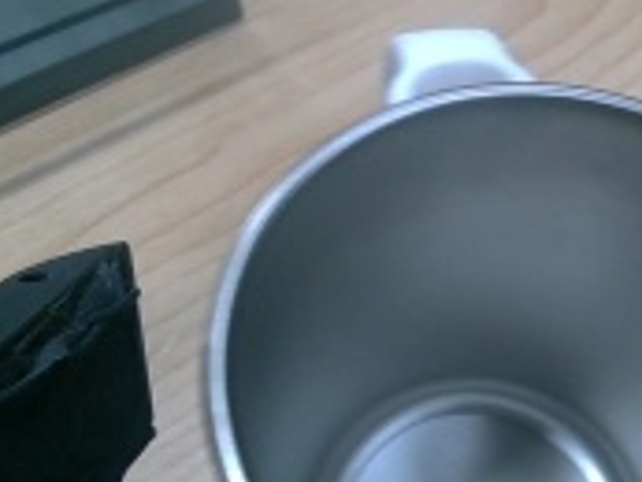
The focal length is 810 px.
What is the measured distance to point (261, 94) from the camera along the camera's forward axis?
262mm

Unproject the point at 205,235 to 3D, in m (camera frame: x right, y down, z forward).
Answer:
(-0.031, -0.001, 0.232)

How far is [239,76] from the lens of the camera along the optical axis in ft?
0.875

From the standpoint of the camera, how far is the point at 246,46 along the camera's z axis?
10.79 inches

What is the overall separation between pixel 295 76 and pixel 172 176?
5.3 cm

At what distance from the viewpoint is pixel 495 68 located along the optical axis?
0.139m

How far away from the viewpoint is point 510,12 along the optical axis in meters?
0.280

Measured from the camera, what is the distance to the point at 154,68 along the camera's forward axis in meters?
0.270

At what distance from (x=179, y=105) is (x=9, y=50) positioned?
51 mm

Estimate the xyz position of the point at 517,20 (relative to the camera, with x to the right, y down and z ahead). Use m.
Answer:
(0.069, -0.078, 0.278)

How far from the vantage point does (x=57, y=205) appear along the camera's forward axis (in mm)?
240

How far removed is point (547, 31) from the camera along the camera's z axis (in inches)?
10.81

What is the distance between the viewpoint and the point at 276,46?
0.274 m

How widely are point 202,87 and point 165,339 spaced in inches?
3.51

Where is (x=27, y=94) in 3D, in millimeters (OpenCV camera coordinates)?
(-85, -43, 258)
